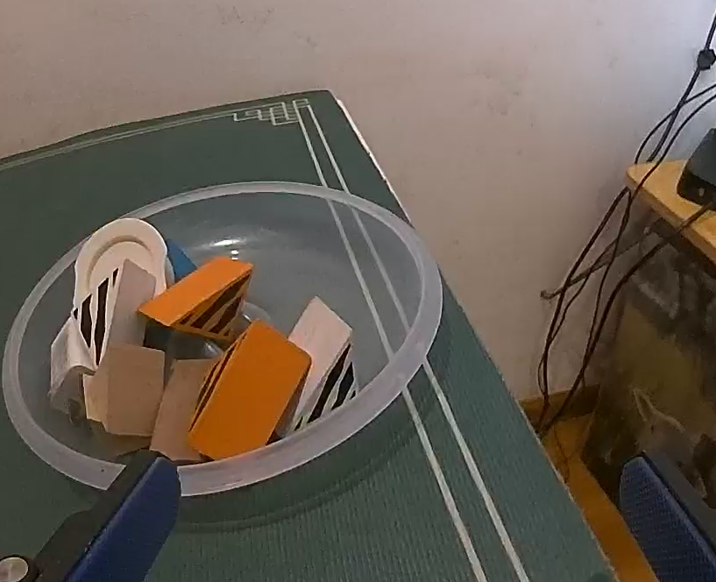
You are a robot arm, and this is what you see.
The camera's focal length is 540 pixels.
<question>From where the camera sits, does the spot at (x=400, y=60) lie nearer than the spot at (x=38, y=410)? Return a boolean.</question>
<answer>false</answer>
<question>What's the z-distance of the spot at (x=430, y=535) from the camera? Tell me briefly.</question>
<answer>Roughly 18.8 centimetres.</answer>
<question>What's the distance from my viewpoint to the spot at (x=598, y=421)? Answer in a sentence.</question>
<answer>The depth is 87.5 centimetres.</answer>
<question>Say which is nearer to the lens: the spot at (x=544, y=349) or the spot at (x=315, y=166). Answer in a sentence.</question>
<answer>Pretty sure it's the spot at (x=315, y=166).</answer>
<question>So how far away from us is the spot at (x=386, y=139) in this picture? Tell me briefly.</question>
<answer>About 66.6 centimetres from the camera.</answer>
